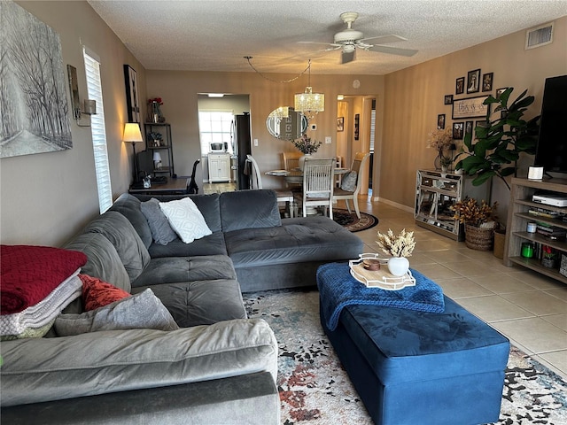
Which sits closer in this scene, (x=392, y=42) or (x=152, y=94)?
(x=392, y=42)

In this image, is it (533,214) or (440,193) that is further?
(440,193)

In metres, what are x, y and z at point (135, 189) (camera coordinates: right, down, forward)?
(-1.75, -0.28, 4.37)

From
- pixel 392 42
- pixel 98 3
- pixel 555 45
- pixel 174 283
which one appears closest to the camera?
pixel 174 283

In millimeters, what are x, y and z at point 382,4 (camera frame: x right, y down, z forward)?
(872, -1833, 3268)

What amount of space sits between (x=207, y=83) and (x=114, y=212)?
4.57 metres

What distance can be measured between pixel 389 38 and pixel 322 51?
97 centimetres

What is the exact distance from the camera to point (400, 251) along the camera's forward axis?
7.12ft

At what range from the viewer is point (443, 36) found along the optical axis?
4391mm

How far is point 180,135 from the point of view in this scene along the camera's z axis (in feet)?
22.3

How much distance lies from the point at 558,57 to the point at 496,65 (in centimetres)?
85

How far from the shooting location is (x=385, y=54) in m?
5.23

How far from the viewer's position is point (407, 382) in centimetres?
160

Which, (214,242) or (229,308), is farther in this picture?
(214,242)

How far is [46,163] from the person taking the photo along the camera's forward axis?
213 cm

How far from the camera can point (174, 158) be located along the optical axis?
685 centimetres

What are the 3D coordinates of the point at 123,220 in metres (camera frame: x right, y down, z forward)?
(-1.14, 0.05, 2.63)

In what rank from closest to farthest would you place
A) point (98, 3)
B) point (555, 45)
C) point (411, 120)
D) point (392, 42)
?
point (98, 3), point (555, 45), point (392, 42), point (411, 120)

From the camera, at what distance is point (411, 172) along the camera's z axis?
6.45 m

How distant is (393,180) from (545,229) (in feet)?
12.1

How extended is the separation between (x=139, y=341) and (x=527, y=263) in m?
3.75

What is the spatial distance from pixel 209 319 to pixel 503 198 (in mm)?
4095

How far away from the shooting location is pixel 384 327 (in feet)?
5.78
